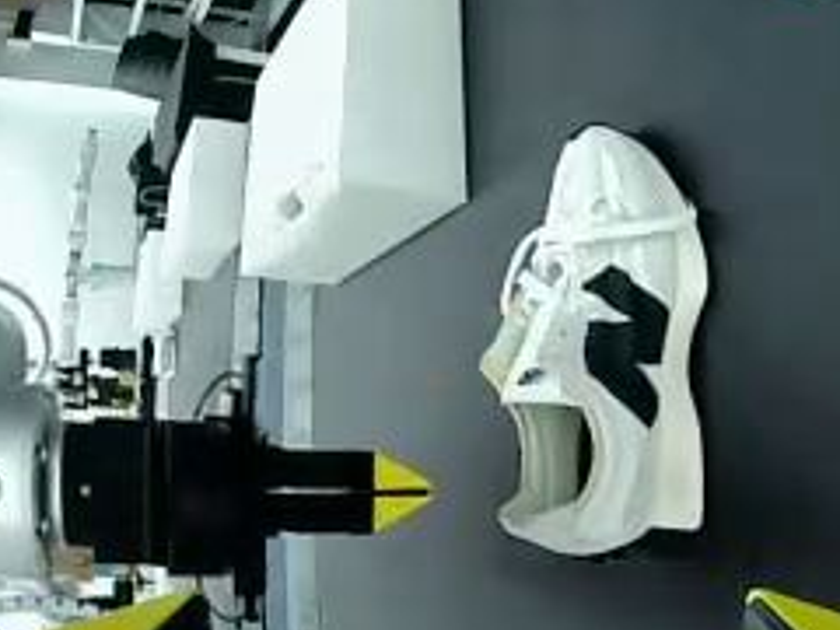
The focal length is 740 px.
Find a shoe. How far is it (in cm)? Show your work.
Location: (603, 299)
Endpoints: (589, 555), (602, 128)
Size in the image = √((602 − 589)² + (555 − 128)²) = 427 px
Actual size ≈ 27.9 cm
Distance = focal length × actual size / size in the image = 740 × 27.9 / 427 = 48.4 cm
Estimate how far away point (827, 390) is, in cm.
37.7
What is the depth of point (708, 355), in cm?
45.6
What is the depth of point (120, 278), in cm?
384.8
